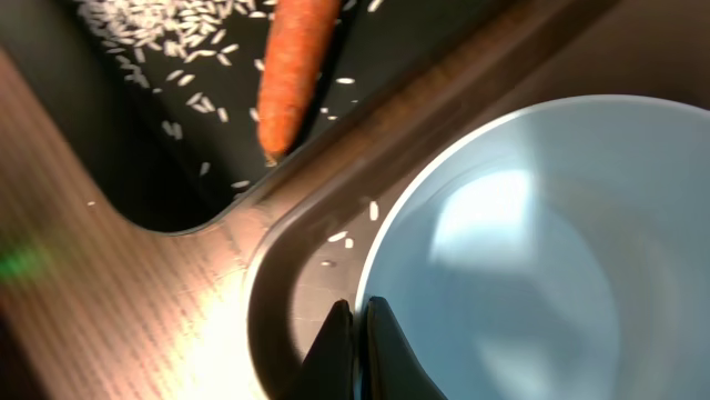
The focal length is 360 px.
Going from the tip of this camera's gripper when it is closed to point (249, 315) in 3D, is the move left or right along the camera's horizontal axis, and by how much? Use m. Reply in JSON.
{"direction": "left", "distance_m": 0.037}

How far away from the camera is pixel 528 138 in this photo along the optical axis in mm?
108

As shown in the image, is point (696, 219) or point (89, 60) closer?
point (696, 219)

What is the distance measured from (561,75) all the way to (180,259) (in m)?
0.165

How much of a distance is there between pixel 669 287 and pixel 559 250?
3.1cm

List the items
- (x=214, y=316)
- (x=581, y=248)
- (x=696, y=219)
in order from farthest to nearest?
(x=214, y=316)
(x=581, y=248)
(x=696, y=219)

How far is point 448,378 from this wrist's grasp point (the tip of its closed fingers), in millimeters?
49

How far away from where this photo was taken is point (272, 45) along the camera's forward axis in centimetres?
12.7

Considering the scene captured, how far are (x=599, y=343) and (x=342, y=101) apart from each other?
125mm

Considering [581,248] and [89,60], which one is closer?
[581,248]

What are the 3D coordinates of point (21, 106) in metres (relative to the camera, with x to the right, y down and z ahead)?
(-0.149, -0.041, 0.161)

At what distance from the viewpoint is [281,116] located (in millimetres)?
128

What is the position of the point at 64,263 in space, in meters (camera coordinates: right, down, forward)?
(-0.125, 0.028, 0.155)

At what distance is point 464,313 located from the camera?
126mm

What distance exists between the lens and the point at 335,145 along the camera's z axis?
14.0 cm

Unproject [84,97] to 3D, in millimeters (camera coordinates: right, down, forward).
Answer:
(-99, -37, 132)

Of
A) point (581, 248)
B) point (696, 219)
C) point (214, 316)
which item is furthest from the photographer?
point (214, 316)

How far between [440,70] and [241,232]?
0.330 ft

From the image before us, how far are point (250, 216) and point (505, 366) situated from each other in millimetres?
109

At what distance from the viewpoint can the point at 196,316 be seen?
0.147 meters

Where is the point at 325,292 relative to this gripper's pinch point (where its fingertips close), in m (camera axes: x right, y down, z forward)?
(-0.010, 0.001, 0.043)

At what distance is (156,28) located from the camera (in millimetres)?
150

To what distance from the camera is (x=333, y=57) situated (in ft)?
0.461

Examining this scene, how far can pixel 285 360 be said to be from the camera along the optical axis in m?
0.136

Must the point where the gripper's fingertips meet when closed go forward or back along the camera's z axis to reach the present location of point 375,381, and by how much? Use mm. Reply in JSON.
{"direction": "back", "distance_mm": 37}

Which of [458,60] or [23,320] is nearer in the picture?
[458,60]

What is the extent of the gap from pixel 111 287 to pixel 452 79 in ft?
0.534
